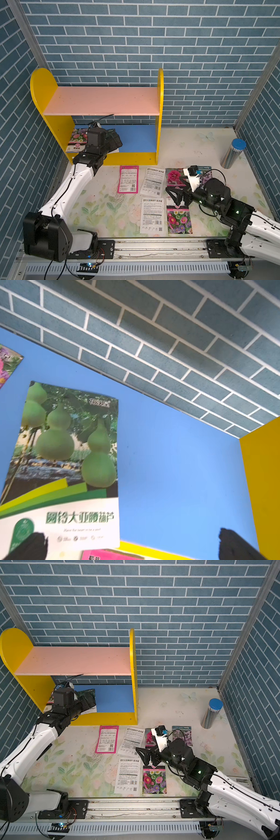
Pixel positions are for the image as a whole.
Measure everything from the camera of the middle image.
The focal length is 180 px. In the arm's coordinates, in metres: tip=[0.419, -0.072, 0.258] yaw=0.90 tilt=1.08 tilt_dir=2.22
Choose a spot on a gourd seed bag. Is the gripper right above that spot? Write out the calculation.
Gourd seed bag: pixel (67, 452)
Where the gripper would land: (86, 542)
Gap right in the image ≈ -0.031 m
Gap up in the image ≈ 0.081 m
Image right, in the arm's axes = (cos(yaw), sin(yaw)) = (cos(0.90), sin(0.90)) = (0.622, 0.783)
Image up, in the arm's axes = (-sin(yaw), cos(yaw)) = (-0.783, 0.622)
Move = gap right · image right + gap up · image up = -0.031 · (0.622, 0.783) + 0.081 · (-0.783, 0.622) = (-0.083, 0.026) m
Goal = tip + move = (0.419, -0.072) + (-0.083, 0.026) = (0.336, -0.046) m
Distance to move = √((-0.083)² + 0.026²) = 0.087 m
Lined up (within 0.02 m)? 0.087 ≥ 0.02, so no
